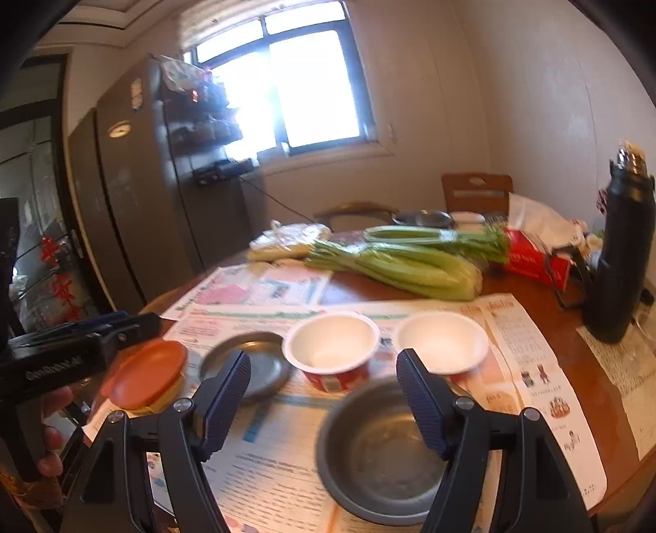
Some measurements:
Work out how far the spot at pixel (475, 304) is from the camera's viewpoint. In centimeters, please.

36.2 centimetres

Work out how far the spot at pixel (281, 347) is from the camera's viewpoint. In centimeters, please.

35.0 centimetres

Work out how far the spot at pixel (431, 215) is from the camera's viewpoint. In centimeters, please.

64.8 centimetres

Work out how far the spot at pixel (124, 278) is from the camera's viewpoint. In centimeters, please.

109.5 centimetres

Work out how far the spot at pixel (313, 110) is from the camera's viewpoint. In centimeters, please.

125.1 centimetres

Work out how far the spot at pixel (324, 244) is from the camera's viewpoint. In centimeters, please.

58.1 centimetres

